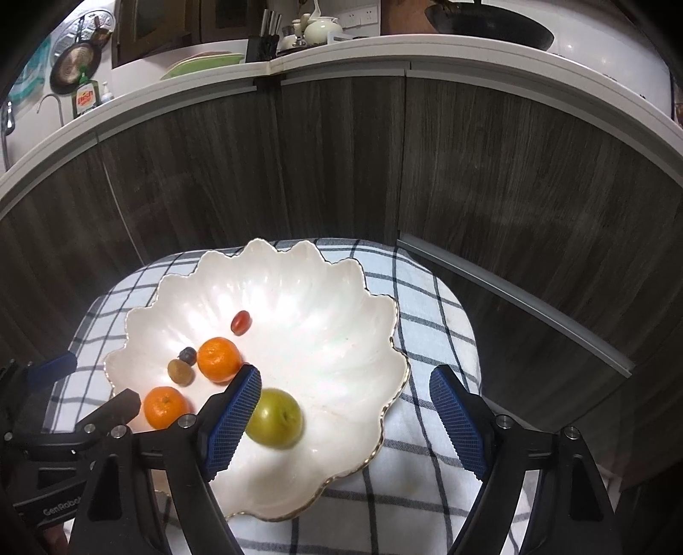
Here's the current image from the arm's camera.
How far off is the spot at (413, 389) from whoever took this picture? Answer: About 23.0 centimetres.
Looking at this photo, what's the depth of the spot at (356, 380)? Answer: I'd say 22.4 centimetres.
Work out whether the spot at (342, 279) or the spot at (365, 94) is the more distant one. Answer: The spot at (365, 94), I'd say.
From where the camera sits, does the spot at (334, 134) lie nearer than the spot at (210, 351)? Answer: no
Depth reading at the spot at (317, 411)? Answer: Approximately 21.3 centimetres.
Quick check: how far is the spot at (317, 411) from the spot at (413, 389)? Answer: The distance is about 9.0 centimetres.
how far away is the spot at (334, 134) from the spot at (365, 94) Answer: Just about 12.3 centimetres.
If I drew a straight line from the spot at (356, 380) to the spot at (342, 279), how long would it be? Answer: I get 10.0 centimetres.
